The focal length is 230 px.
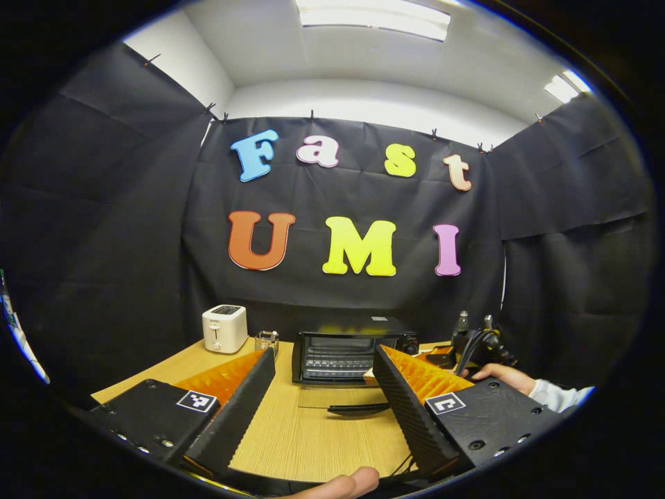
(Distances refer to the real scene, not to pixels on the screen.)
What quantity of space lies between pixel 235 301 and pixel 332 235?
0.54 metres

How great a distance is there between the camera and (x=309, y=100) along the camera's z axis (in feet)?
3.74

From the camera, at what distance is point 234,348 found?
610mm

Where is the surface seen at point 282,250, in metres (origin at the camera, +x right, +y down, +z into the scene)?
(-0.213, 0.005, 0.935)

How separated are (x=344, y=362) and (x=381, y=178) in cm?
93.4

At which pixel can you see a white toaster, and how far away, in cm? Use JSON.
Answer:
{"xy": [224, 328], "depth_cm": 59.5}

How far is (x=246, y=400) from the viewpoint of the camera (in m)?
0.08

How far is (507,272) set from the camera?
34.77 inches

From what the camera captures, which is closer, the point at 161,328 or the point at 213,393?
the point at 213,393

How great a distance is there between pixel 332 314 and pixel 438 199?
0.82 metres

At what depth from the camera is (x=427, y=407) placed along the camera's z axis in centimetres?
6.0

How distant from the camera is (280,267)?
0.91 m

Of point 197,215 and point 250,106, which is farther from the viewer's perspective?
point 250,106

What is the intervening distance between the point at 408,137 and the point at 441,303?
41.92 inches

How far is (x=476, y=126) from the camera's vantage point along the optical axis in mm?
1200

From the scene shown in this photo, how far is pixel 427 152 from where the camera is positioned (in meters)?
1.08

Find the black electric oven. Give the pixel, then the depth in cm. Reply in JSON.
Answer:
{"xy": [340, 355], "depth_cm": 62.5}

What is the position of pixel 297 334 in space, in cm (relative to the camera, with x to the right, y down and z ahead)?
(-8.2, 22.6, 48.1)

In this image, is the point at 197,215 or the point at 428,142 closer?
the point at 197,215

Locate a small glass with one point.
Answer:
(265,342)
